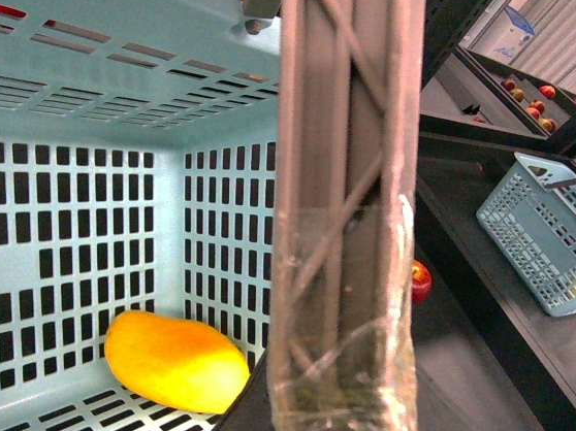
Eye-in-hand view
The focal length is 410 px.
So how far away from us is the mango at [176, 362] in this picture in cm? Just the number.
28.9

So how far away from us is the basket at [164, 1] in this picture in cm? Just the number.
12.9

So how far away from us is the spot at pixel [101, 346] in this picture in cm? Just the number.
32.8

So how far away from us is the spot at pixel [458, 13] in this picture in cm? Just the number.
86.4

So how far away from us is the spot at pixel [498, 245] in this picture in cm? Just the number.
111.1

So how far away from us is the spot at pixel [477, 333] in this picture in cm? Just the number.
79.4

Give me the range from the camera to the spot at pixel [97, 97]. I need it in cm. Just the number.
22.9

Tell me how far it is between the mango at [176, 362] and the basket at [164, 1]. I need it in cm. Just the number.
23.8

